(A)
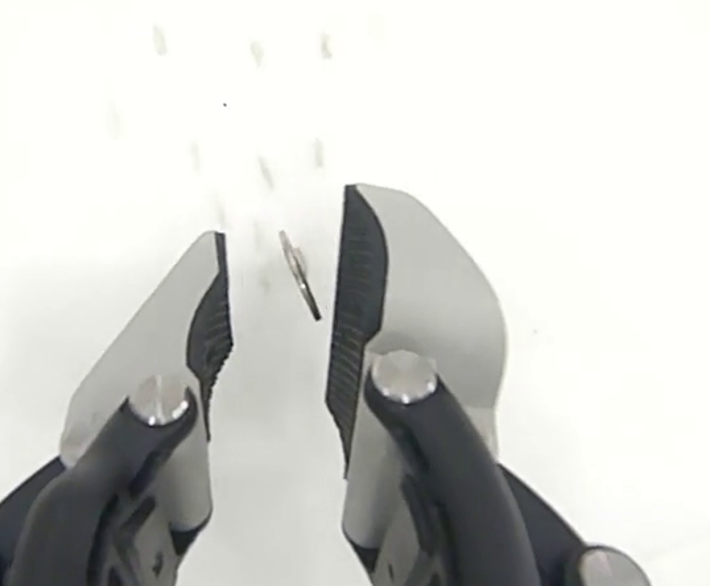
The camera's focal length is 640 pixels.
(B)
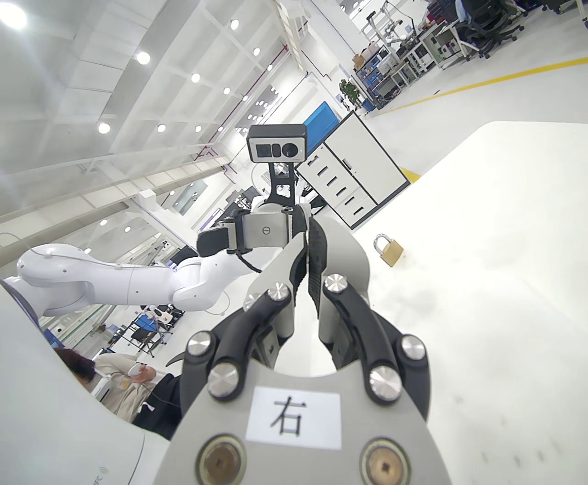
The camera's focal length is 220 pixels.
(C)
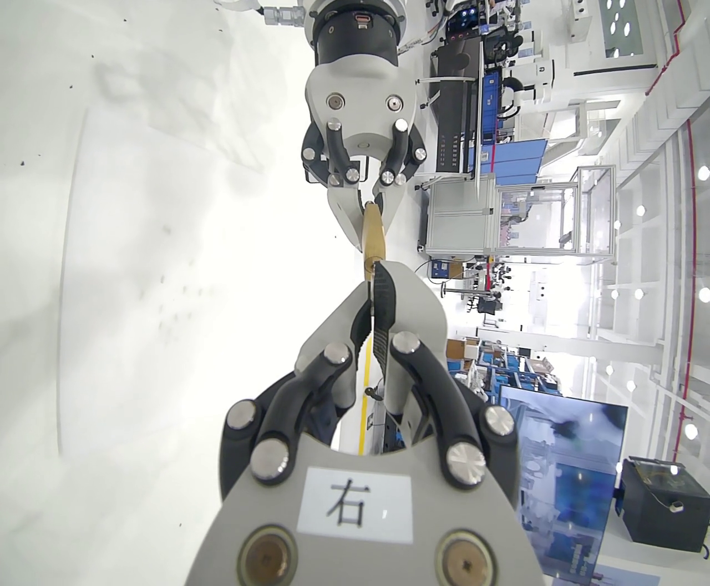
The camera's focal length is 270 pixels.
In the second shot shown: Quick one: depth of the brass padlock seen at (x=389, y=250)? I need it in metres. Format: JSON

{"answer_m": 0.419}

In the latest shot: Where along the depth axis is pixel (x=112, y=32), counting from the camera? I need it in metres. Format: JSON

{"answer_m": 0.200}

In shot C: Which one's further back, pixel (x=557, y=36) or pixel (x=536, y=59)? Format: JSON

{"answer": "pixel (x=557, y=36)"}

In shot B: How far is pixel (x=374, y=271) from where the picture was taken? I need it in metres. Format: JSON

{"answer_m": 0.456}

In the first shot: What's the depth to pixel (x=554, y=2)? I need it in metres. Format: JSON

{"answer_m": 0.157}

